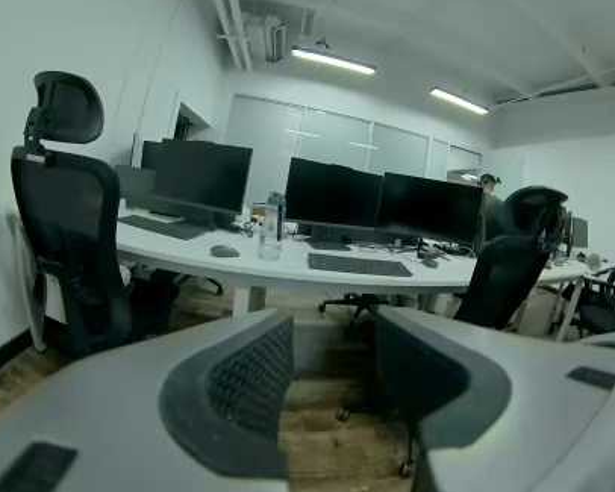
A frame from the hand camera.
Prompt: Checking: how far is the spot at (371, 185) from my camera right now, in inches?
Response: Roughly 47.0 in.

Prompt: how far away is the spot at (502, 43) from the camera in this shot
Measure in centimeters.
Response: Roughly 171.4 cm.

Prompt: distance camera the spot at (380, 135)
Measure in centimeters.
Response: Roughly 341.8 cm.

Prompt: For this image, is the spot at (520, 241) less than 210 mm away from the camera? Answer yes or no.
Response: No.

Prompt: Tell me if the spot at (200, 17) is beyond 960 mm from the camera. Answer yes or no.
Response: Yes.

